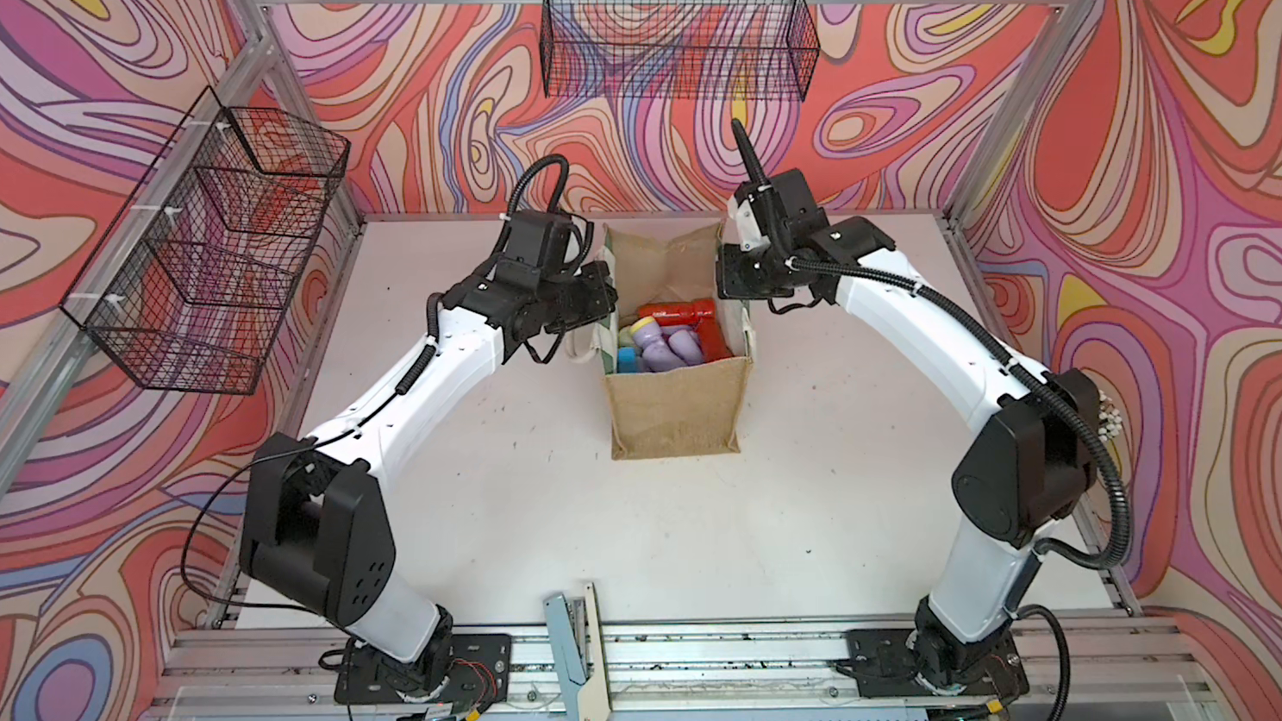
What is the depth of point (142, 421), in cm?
73.2
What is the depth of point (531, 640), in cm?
78.6
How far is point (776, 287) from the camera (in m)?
0.724
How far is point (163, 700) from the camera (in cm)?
74.2
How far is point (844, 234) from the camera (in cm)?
61.9
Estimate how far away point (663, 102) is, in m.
1.087
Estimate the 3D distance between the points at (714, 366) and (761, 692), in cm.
38.7
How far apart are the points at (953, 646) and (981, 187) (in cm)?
83.2
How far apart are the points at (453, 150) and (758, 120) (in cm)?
54.8
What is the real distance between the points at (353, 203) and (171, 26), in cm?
47.3
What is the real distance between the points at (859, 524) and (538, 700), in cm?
46.6
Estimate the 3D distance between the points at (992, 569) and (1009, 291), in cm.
68.6
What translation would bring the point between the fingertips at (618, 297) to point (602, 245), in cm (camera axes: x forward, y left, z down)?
1.6, 2.3, -7.1
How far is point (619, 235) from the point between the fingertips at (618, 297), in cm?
9.7
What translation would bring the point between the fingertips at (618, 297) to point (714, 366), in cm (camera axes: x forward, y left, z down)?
-11.0, -11.3, 7.6
